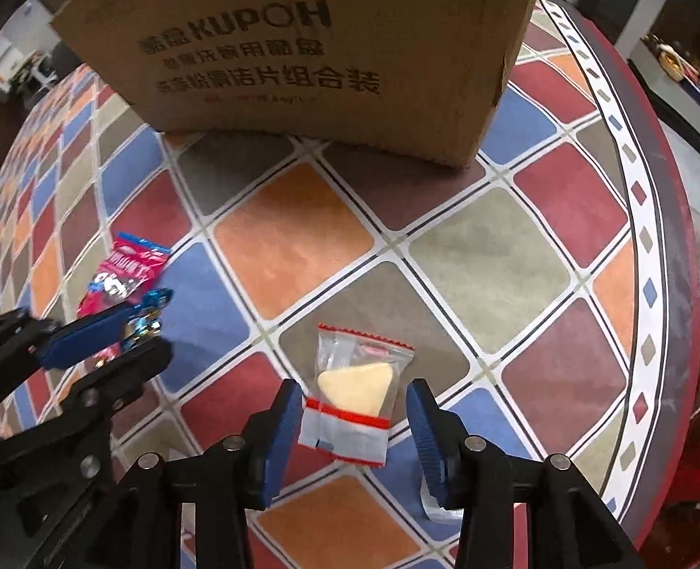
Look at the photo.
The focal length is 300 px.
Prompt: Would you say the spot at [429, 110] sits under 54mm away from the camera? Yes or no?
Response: no

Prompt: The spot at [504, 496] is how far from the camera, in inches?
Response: approx. 1.9in

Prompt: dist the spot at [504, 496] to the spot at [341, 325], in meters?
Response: approx. 0.102m

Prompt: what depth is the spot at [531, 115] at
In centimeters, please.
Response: approx. 15.1cm

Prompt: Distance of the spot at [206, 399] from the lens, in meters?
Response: approx. 0.139m

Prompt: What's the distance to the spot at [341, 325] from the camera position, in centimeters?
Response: approx. 13.9cm

